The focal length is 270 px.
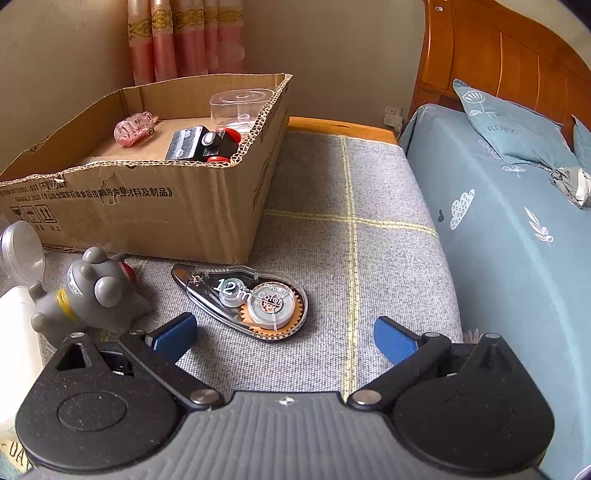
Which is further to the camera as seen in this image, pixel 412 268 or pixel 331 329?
pixel 412 268

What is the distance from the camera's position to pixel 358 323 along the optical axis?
15.2 cm

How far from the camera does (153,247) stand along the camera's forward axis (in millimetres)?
160

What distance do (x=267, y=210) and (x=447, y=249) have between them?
0.64 meters

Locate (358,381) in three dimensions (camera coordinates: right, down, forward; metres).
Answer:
(0.038, 0.067, 0.129)

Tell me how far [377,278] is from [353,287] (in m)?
0.02

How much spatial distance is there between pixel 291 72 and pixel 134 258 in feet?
3.82

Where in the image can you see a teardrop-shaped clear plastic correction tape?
(246, 299)

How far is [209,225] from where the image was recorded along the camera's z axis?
142 mm

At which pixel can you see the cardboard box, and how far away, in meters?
[148,207], 0.136 meters

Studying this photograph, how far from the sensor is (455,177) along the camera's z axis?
2.084ft

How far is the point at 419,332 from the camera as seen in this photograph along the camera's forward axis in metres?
0.15

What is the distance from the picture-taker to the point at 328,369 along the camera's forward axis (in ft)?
0.44

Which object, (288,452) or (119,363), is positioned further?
(119,363)

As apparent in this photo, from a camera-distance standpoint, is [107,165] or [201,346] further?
[201,346]

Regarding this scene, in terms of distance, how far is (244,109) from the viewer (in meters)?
0.27

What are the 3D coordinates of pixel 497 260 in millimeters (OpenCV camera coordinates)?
(440, 16, 447)

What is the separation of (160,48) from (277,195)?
0.52 m

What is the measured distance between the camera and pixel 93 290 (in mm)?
120
